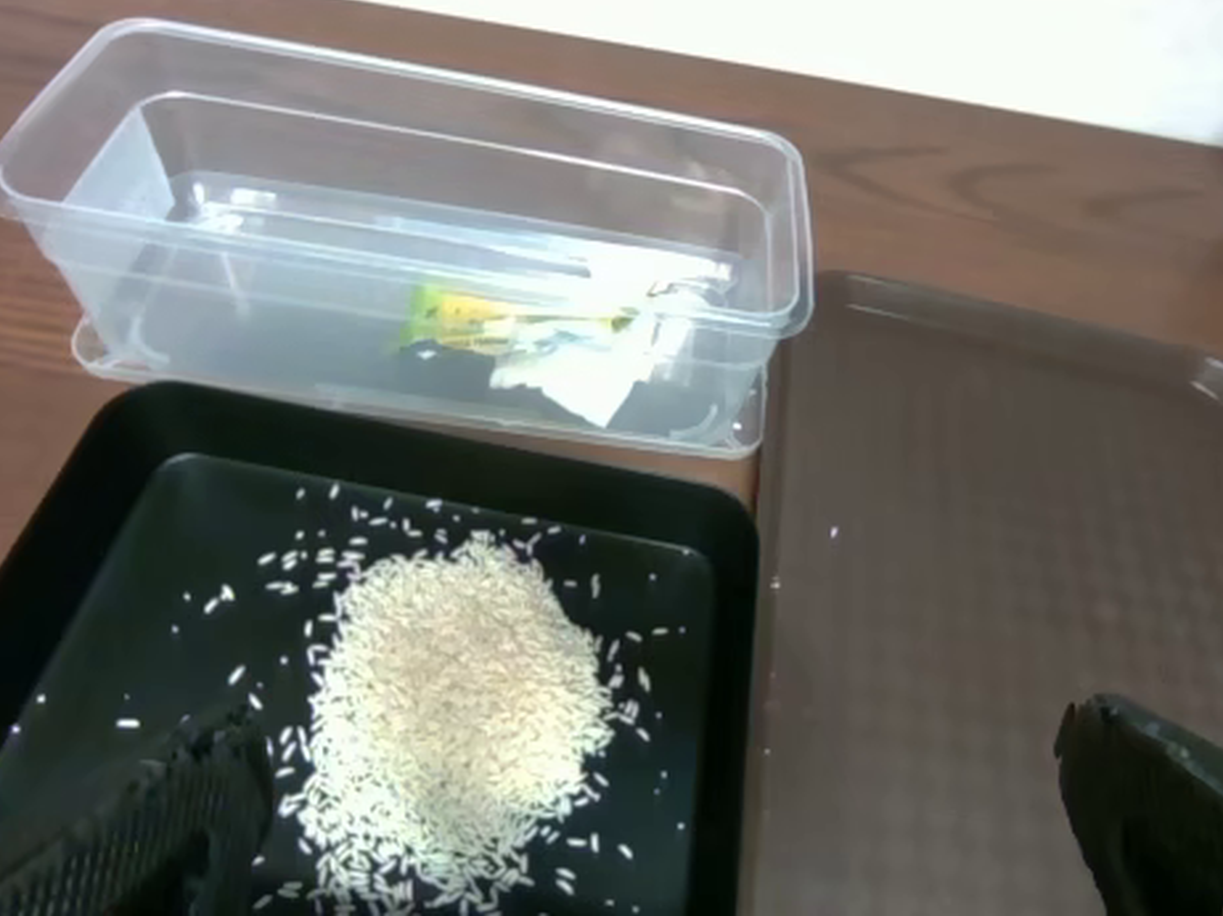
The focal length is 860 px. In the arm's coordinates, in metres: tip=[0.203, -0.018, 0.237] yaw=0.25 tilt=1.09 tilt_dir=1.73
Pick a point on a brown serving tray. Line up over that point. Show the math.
Brown serving tray: at (1039, 517)
Going straight down, the gripper lands: below the picture
Offset right in the picture ≈ 0.237 m
Offset up in the picture ≈ 0.194 m
Picture right, in the arm's axes = (cos(yaw), sin(yaw)) = (cos(0.25), sin(0.25)) = (0.969, 0.247)
Picture up, in the arm's axes = (-sin(yaw), cos(yaw)) = (-0.247, 0.969)
Move = offset right * picture right + offset up * picture up = 0.237 * (0.969, 0.247) + 0.194 * (-0.247, 0.969) = (0.182, 0.247) m
Goal = tip + move = (0.203, -0.018) + (0.182, 0.247) = (0.385, 0.229) m
Distance to move = sqrt(0.182^2 + 0.247^2) = 0.307 m
Lined up before moving (within 0.02 m)? 0.307 >= 0.02, so no
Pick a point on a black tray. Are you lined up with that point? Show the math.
Black tray: at (173, 504)
Going straight down, the gripper lands: below the picture
Offset right in the picture ≈ -0.164 m
Offset up in the picture ≈ 0.159 m
Picture right, in the arm's axes = (cos(yaw), sin(yaw)) = (cos(0.25), sin(0.25)) = (0.969, 0.247)
Picture up, in the arm's axes = (-sin(yaw), cos(yaw)) = (-0.247, 0.969)
Move = offset right * picture right + offset up * picture up = -0.164 * (0.969, 0.247) + 0.159 * (-0.247, 0.969) = (-0.198, 0.114) m
Goal = tip + move = (0.203, -0.018) + (-0.198, 0.114) = (0.005, 0.096) m
Distance to move = sqrt((-0.198)^2 + 0.114^2) = 0.228 m
Lined up (within 0.02 m)? 0.228 >= 0.02, so no
